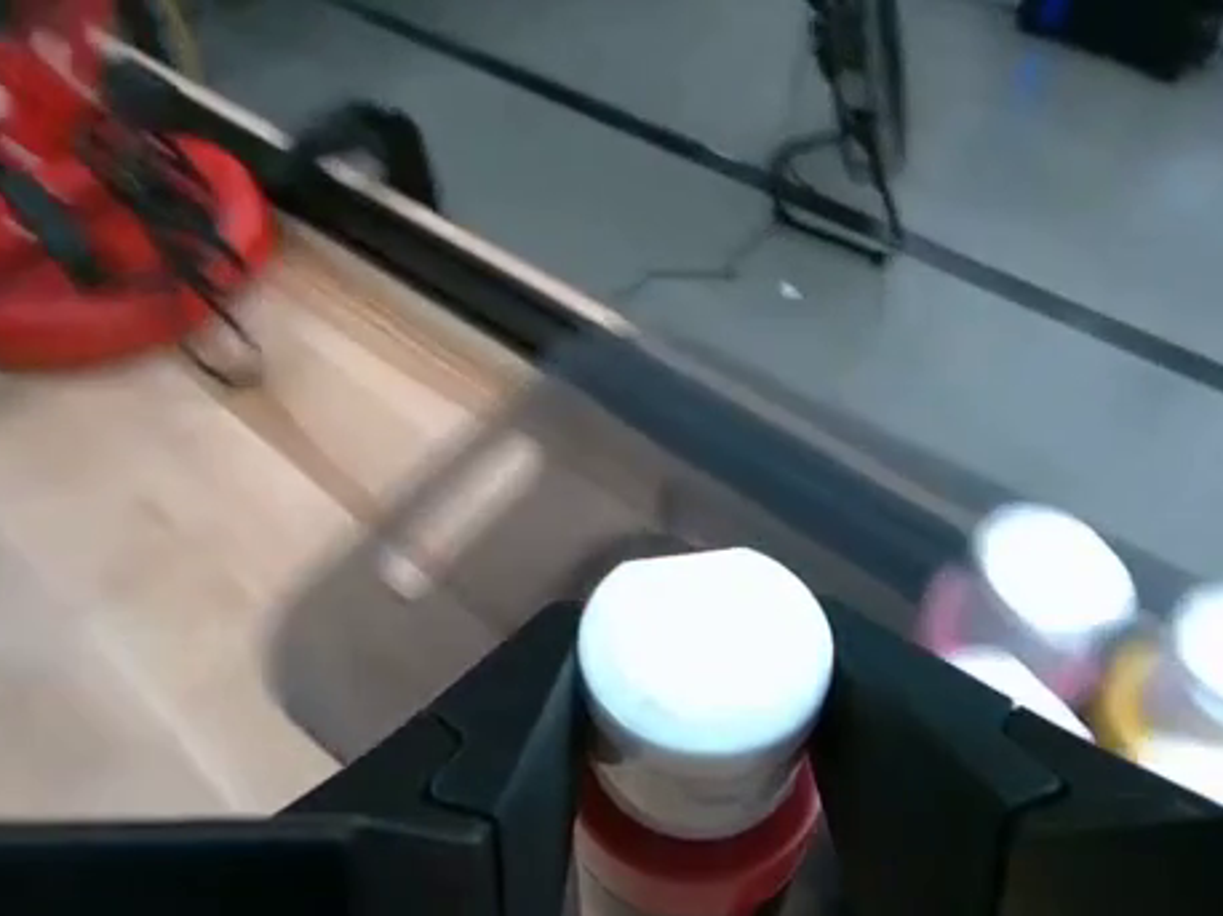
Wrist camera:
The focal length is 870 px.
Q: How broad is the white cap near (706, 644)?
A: 24mm
